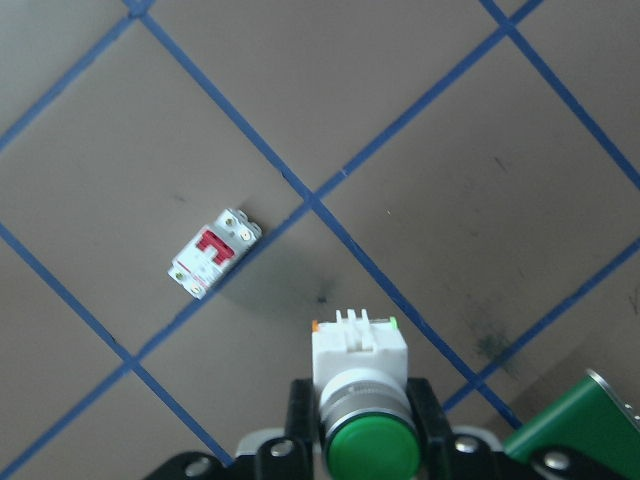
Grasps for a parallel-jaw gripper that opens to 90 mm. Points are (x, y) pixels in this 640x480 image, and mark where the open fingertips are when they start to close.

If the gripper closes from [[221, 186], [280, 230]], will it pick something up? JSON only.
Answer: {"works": false, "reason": "slips"}

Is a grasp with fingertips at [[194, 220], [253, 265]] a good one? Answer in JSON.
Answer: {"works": true}

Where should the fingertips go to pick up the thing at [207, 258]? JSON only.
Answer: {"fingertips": [[194, 226], [242, 271]]}

